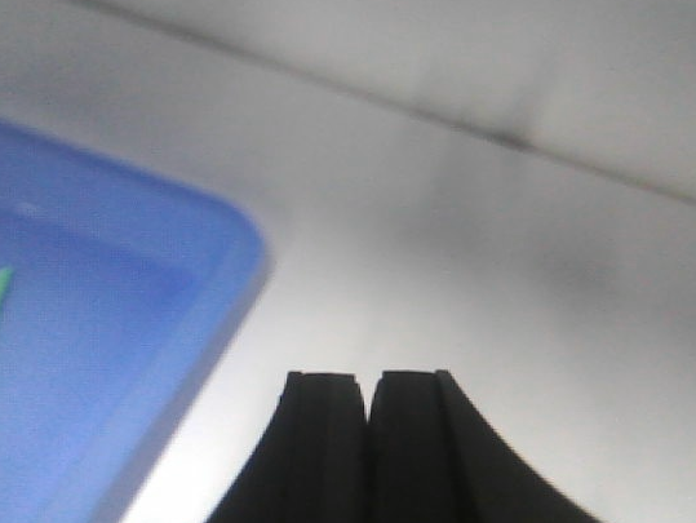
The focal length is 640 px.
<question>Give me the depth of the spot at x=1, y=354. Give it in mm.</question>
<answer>about 250 millimetres</answer>
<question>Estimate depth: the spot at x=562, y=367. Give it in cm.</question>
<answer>about 29.2 centimetres</answer>
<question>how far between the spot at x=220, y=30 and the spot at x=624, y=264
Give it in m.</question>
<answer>about 0.307 metres</answer>
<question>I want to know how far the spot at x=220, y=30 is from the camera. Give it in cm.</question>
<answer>about 44.9 centimetres</answer>
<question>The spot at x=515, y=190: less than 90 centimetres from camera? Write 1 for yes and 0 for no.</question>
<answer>1</answer>
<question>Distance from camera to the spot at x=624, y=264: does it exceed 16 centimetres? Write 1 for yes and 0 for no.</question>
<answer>1</answer>
